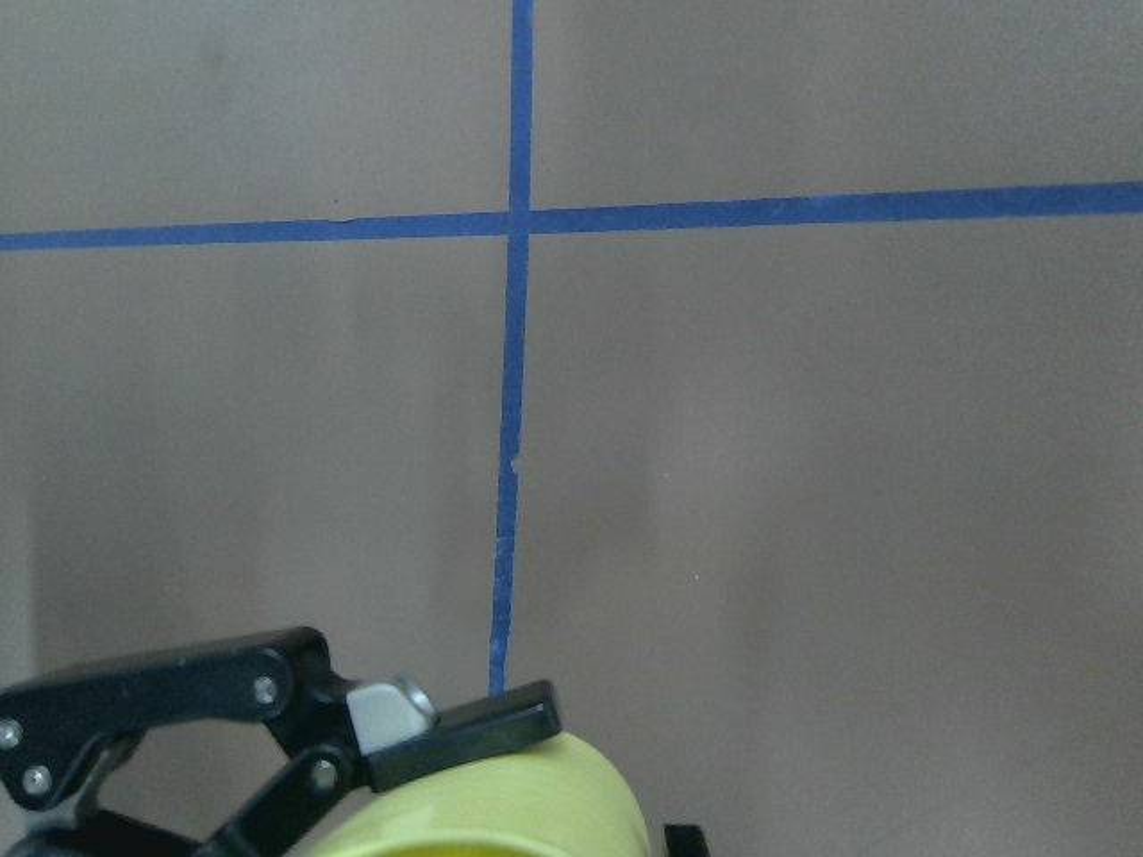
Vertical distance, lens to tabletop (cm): 31.6
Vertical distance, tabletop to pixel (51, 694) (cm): 21.2
